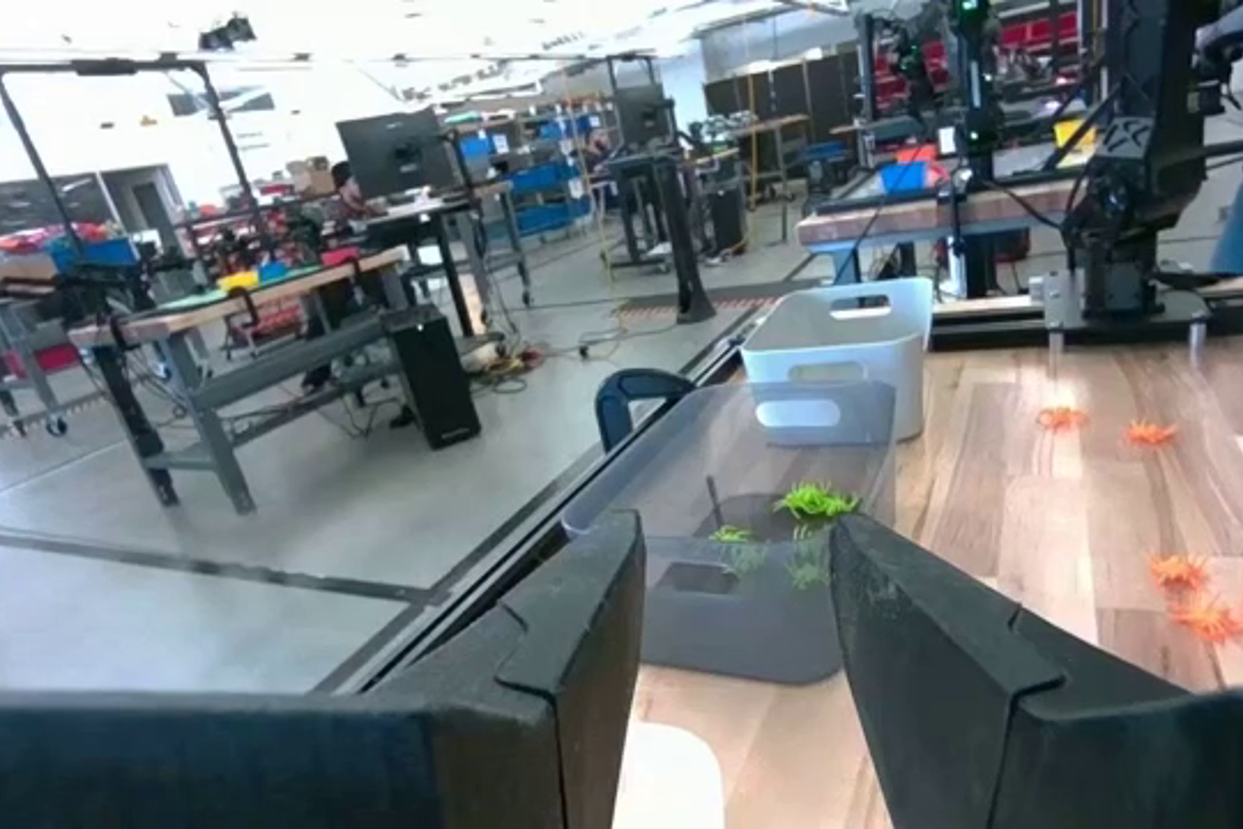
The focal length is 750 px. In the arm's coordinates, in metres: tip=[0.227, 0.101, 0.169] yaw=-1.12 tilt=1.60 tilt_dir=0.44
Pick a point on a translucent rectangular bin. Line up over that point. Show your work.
Translucent rectangular bin: at (751, 438)
Where the gripper would land: below the image
Error right in the image ≈ 0.015 m
Error up in the image ≈ 0.422 m
Image right, in the arm's axes = (cos(yaw), sin(yaw)) = (cos(-1.12), sin(-1.12)) = (0.436, -0.900)
Image up, in the arm's axes = (-sin(yaw), cos(yaw)) = (0.900, 0.436)
Move = error right · image right + error up · image up = 0.015 · (0.436, -0.900) + 0.422 · (0.900, 0.436) = (0.386, 0.170) m
Goal = tip + move = (0.227, 0.101) + (0.386, 0.170) = (0.613, 0.271) m
Distance to move = √(0.386² + 0.170²) = 0.422 m
Lined up to begin with (within 0.02 m)? 0.422 ≥ 0.02, so no
